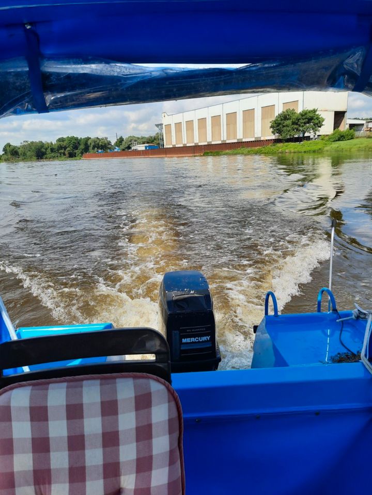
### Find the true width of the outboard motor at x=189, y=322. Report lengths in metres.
0.33m

